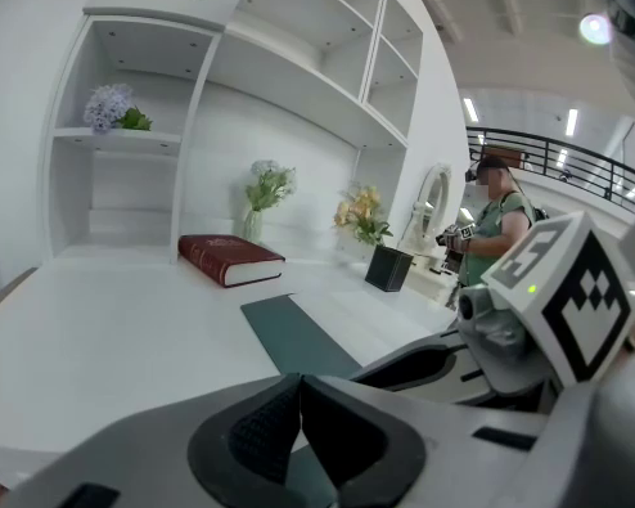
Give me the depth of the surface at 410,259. Around 57.4 cm.
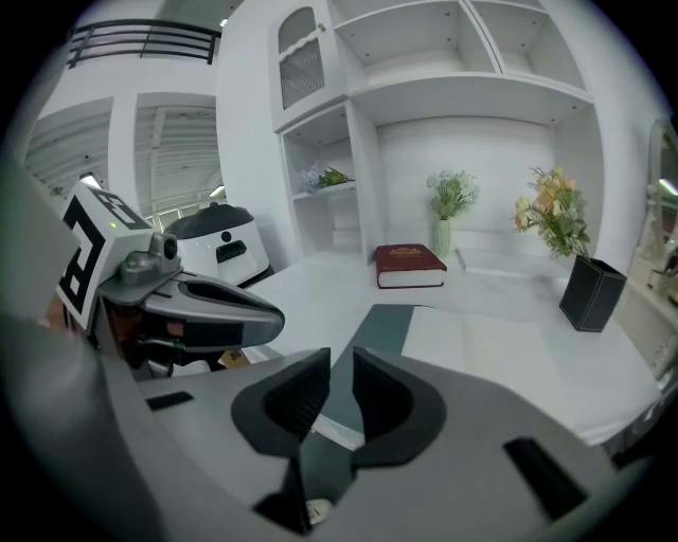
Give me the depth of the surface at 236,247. Around 73.3 cm.
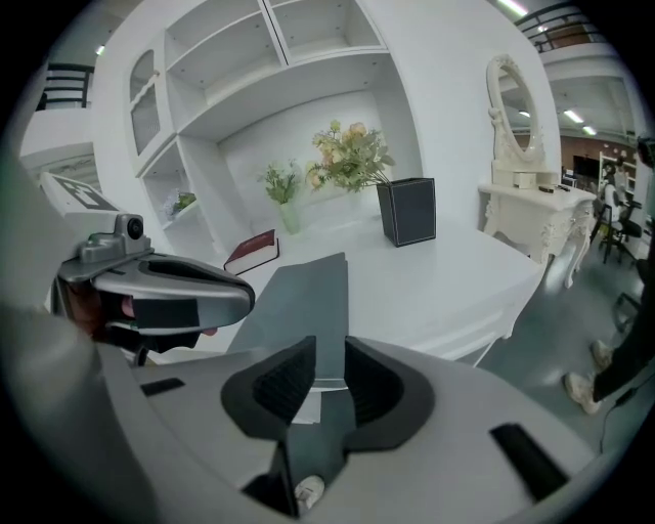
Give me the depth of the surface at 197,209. Around 48.8 cm.
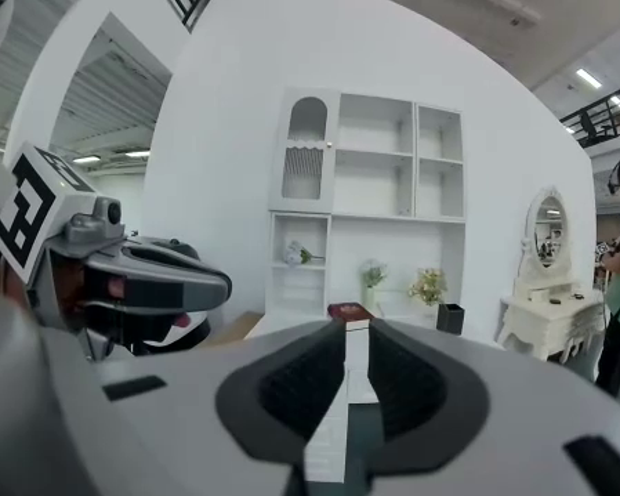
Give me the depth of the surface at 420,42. Around 99.4 cm.
